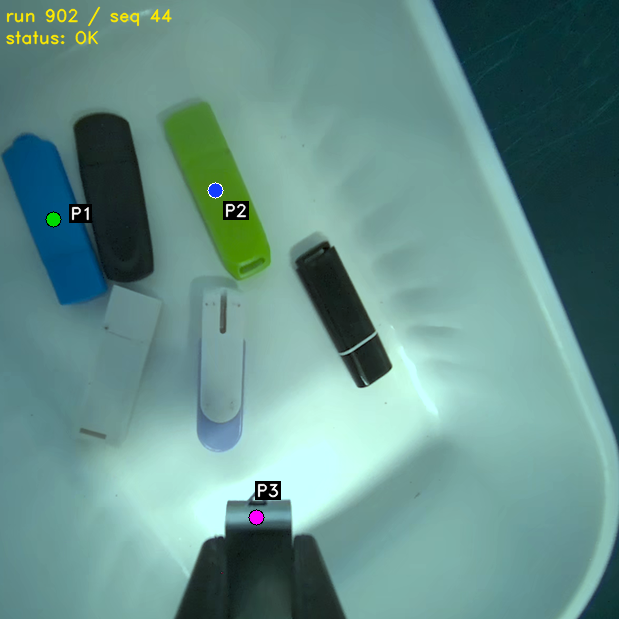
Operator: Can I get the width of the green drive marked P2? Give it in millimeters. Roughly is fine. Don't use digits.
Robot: Nineteen millimetres.
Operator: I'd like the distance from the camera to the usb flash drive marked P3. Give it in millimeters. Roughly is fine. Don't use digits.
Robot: Eighty-one millimetres.
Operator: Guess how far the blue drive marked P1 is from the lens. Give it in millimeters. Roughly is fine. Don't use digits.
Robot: One hundred twenty-three millimetres.
